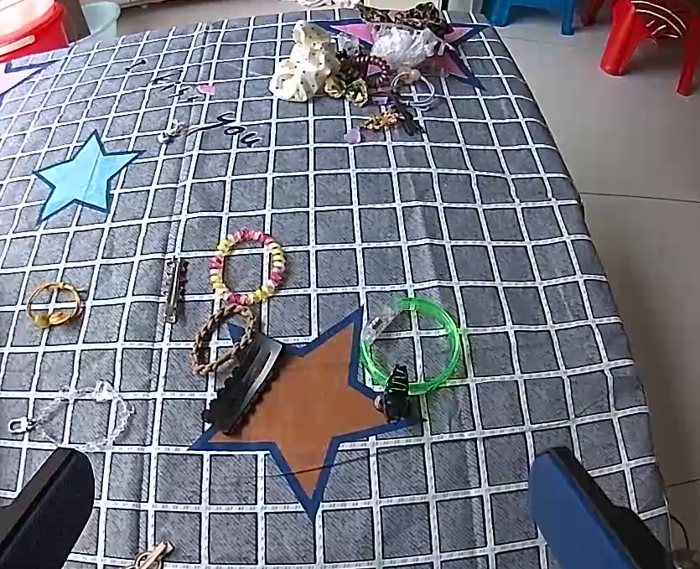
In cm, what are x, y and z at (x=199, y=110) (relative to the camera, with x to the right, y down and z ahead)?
(-16.6, -19.8, 54.2)

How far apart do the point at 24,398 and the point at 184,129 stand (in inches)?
12.77

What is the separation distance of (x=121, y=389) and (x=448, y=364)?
253 mm

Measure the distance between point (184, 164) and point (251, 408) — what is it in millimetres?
267

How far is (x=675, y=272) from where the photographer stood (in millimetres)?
1126

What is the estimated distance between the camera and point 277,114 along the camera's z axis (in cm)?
53.6

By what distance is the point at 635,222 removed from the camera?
3.953 feet

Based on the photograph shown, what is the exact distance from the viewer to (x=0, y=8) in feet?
3.245

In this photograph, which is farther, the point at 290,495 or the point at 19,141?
the point at 19,141

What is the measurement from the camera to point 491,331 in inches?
15.93

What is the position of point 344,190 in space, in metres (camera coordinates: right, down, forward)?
(-0.005, -0.088, 0.477)

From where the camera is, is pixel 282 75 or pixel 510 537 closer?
pixel 510 537

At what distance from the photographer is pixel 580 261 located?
43.9cm

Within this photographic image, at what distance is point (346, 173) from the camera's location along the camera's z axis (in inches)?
19.18

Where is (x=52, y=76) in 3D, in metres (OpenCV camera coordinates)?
(-0.415, -0.302, 0.602)

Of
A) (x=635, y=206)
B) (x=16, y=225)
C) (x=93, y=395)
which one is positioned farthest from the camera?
(x=635, y=206)

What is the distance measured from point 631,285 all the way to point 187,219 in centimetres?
105.0

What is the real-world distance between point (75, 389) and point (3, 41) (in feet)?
4.262

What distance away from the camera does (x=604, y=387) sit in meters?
0.375

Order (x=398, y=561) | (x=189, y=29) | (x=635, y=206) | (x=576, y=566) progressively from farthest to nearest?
(x=635, y=206) → (x=189, y=29) → (x=398, y=561) → (x=576, y=566)

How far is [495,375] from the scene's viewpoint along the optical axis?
1.261 feet

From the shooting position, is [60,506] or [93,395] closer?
[60,506]

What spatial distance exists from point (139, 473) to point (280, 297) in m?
0.178
